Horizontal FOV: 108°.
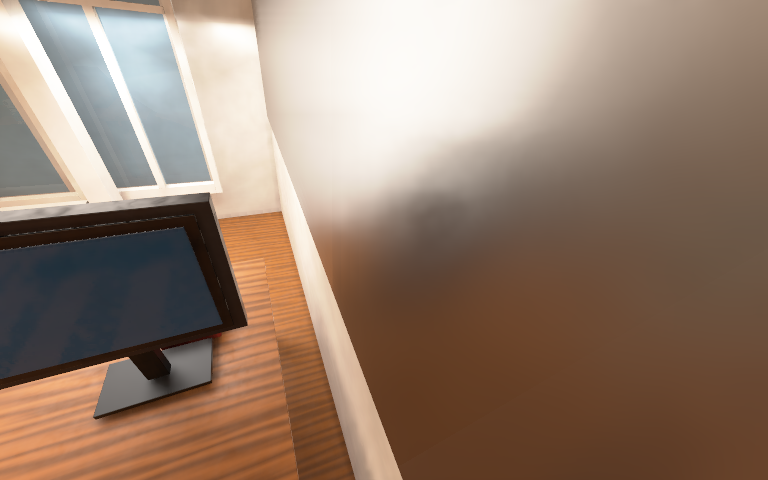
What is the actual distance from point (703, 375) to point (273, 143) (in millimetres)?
3079

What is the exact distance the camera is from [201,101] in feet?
8.017

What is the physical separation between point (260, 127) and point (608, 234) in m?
3.128

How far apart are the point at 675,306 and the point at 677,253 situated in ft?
0.065

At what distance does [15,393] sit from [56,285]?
2.497ft

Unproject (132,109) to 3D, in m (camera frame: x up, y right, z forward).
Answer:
(0.970, -1.870, 2.100)

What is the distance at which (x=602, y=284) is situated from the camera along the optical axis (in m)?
0.124

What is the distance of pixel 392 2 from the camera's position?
0.240m

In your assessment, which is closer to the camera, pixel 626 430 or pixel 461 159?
pixel 626 430

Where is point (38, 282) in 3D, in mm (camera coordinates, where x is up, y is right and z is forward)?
(-100, -810, 662)

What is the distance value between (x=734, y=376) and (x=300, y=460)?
1.936 m

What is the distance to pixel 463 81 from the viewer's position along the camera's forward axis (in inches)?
7.09

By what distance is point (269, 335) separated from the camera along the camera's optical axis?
1.293 m

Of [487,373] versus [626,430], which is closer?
[626,430]

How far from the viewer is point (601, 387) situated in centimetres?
13.2

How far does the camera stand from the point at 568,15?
118mm

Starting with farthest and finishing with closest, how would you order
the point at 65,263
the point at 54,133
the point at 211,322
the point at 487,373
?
the point at 54,133 → the point at 211,322 → the point at 65,263 → the point at 487,373

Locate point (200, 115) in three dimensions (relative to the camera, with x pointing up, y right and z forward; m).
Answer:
(1.012, -1.491, 2.295)

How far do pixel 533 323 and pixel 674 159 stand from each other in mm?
101

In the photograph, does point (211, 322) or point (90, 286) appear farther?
point (211, 322)

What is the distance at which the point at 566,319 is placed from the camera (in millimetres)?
143

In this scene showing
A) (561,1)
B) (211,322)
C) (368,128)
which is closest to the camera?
(561,1)

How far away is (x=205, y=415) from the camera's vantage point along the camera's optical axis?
3.346 ft
